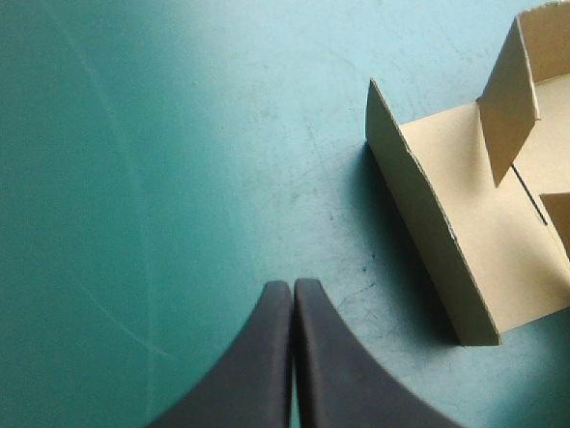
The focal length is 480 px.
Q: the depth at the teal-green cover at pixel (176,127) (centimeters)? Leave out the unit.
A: 40.2
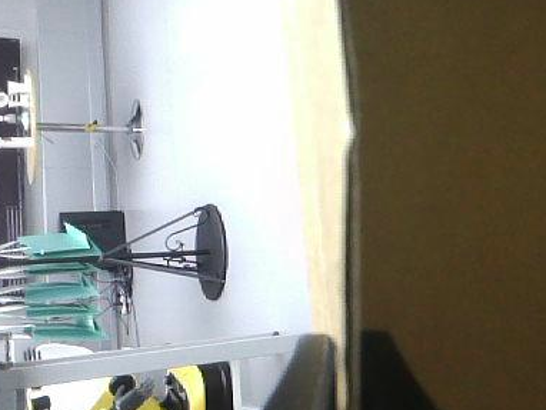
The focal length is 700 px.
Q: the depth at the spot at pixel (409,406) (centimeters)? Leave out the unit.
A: 8.9
